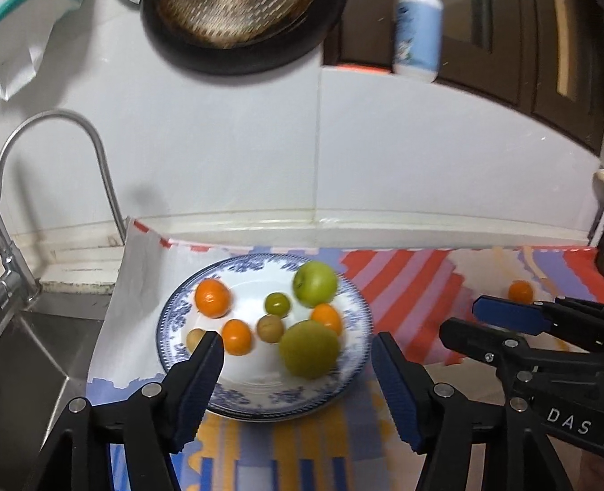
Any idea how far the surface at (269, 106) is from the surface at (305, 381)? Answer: 287 millimetres
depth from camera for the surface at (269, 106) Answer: 288 millimetres
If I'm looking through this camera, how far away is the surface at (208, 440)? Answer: 166 millimetres
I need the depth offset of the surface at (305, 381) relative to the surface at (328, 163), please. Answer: -120 millimetres
